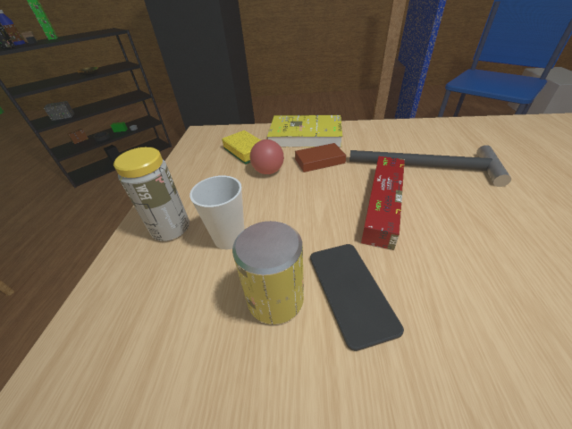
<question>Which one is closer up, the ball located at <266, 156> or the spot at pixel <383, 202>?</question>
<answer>the spot at pixel <383, 202></answer>
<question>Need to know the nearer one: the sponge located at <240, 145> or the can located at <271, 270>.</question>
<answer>the can</answer>
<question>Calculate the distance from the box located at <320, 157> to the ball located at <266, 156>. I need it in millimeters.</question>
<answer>approximately 119 millimeters</answer>
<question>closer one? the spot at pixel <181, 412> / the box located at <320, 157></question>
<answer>the spot at pixel <181, 412></answer>
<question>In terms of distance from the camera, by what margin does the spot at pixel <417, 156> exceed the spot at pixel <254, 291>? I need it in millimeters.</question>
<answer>approximately 263 millimeters</answer>
